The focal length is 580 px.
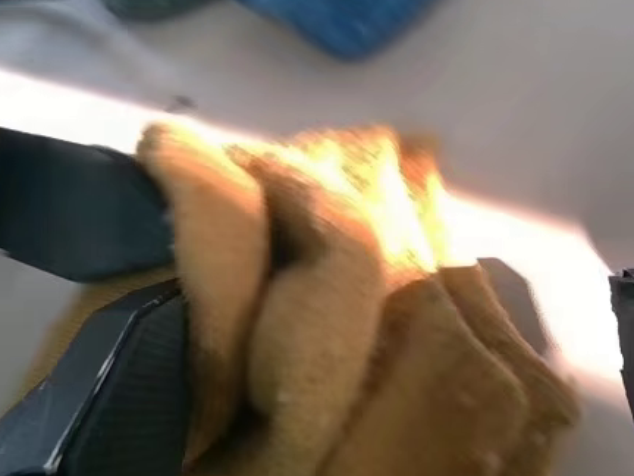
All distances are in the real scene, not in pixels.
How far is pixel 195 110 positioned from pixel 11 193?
6.5 centimetres

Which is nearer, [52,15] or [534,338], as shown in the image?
[534,338]

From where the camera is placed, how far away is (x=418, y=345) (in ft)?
0.312

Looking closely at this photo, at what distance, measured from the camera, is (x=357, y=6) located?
0.500 feet

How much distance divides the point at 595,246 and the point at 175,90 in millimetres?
134

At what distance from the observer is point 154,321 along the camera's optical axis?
0.077 metres

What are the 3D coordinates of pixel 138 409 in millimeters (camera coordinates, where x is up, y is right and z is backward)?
(-21, -21, -71)

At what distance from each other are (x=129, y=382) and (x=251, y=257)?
2.8 centimetres

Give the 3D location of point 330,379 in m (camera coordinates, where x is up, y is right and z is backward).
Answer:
(-0.020, 0.002, -0.082)

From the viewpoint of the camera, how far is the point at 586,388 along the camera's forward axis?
103mm

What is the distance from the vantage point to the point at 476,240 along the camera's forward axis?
0.126 metres

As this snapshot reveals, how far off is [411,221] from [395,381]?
0.113 ft

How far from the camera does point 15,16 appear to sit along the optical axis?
0.236 m

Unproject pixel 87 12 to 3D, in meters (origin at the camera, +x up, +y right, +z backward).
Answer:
(0.084, -0.086, -0.221)

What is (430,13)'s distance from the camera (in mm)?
159

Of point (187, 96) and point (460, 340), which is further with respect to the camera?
point (187, 96)

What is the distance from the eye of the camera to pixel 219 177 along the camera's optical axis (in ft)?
0.305

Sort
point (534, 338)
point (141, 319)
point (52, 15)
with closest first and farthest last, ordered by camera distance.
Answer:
point (141, 319)
point (534, 338)
point (52, 15)

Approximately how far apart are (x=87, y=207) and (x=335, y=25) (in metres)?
0.080

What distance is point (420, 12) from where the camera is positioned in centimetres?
16.0

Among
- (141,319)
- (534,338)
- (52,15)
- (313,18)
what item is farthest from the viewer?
(52,15)

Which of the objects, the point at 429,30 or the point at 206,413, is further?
the point at 429,30

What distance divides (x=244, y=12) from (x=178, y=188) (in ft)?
0.375
